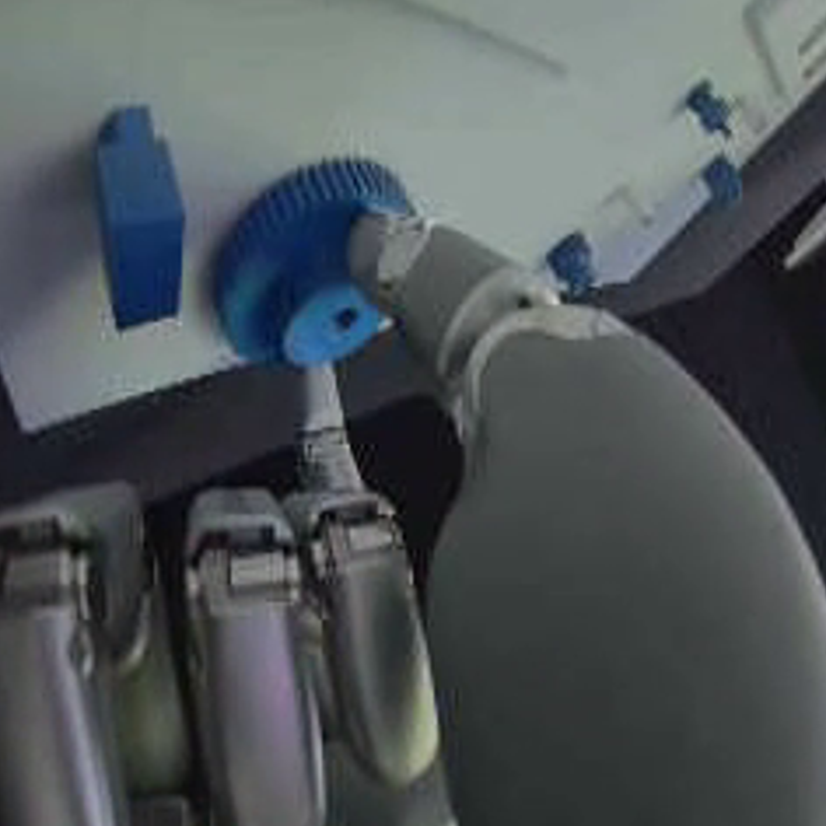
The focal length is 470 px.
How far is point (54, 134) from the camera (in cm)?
5.8
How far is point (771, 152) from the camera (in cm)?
28.8
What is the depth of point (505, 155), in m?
0.144
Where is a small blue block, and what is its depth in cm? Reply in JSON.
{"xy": [141, 218], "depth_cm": 5.8}
